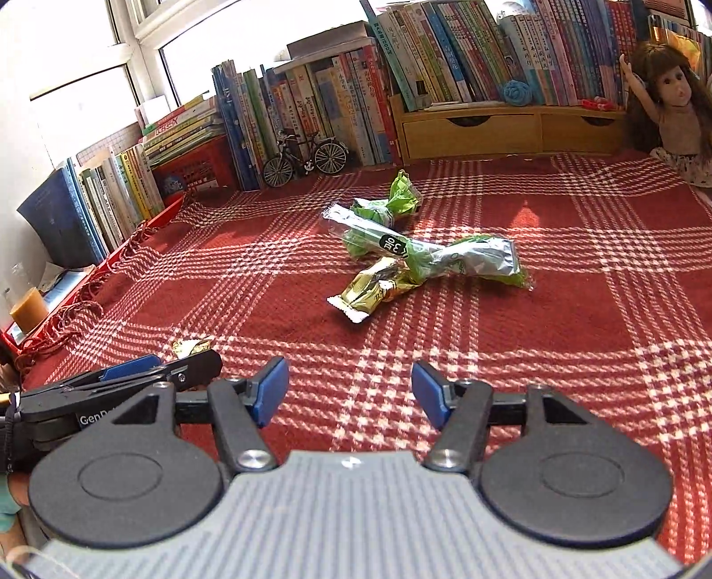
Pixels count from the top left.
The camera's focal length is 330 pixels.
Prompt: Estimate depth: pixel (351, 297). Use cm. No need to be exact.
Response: I'd say 27 cm.

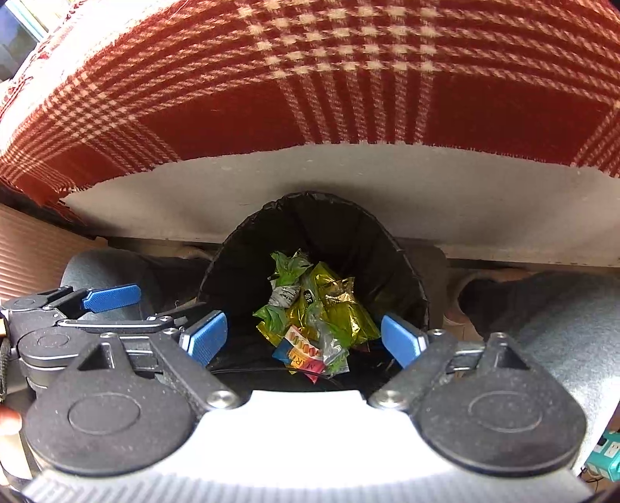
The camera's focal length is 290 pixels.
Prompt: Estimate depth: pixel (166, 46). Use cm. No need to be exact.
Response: I'd say 12 cm.

